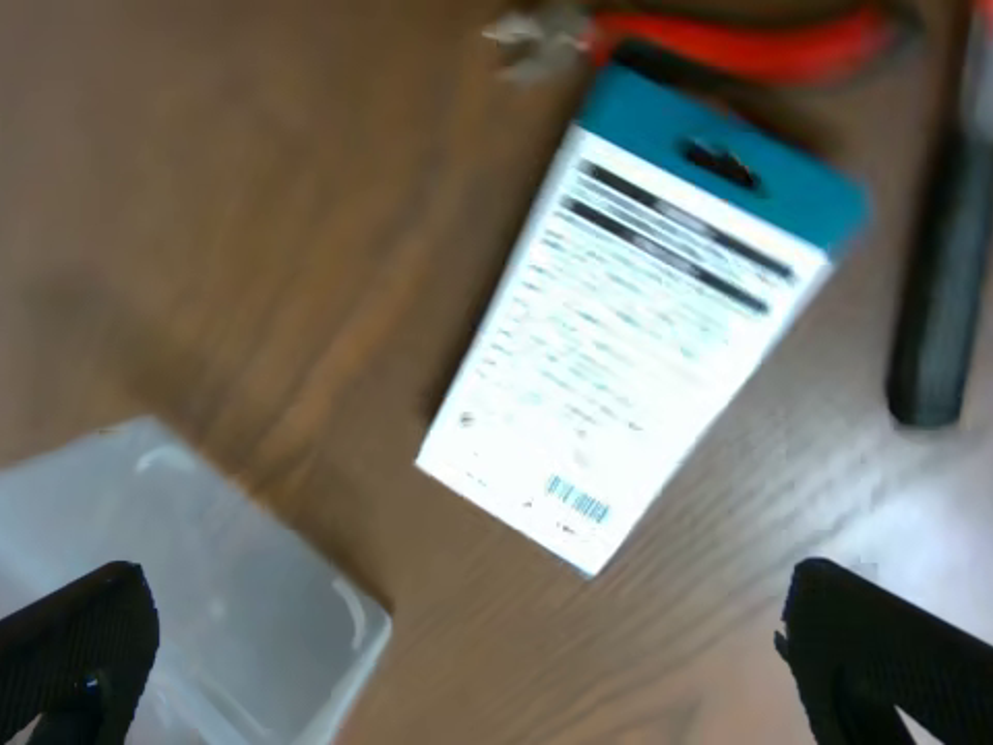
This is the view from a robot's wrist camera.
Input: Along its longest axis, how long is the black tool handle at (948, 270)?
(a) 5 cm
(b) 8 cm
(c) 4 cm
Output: (b)
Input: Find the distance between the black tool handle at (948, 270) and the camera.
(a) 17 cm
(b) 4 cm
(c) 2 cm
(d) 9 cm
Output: (a)
